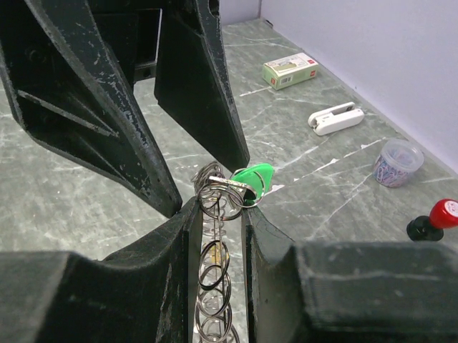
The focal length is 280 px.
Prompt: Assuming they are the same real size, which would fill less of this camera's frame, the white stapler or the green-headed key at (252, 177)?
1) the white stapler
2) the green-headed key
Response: 1)

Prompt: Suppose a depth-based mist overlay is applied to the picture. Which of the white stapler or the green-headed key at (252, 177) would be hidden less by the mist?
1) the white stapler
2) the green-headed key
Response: 2)

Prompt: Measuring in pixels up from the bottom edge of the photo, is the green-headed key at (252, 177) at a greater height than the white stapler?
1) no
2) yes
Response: 1)

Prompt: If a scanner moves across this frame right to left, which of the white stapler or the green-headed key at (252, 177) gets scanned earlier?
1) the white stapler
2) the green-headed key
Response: 1)

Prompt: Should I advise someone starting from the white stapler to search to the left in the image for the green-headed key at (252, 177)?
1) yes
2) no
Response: 1)

